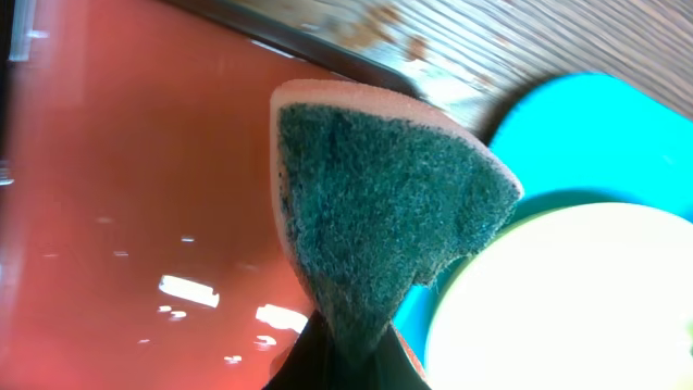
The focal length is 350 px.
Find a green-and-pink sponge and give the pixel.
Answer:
(379, 217)

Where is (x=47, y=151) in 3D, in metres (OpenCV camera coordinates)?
(-0.145, -0.021, 0.170)

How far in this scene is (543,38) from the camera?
186 millimetres

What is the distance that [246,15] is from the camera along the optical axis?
164 millimetres

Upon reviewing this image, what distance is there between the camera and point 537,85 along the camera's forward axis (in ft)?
0.632

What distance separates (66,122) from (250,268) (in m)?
0.116

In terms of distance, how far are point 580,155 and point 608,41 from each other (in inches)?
2.47

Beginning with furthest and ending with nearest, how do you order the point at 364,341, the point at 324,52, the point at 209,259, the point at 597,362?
the point at 597,362
the point at 209,259
the point at 324,52
the point at 364,341

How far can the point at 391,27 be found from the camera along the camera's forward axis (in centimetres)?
17.5

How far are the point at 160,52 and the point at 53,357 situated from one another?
185mm

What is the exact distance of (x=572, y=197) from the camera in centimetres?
21.2

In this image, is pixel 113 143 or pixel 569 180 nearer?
pixel 113 143

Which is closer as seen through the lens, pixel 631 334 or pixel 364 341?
pixel 364 341

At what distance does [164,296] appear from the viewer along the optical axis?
20.1 cm

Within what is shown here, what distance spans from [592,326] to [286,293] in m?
0.196

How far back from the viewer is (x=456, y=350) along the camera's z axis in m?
0.216

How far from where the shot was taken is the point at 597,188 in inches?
8.37

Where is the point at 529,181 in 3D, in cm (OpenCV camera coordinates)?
(10.7, -0.8, 20.6)
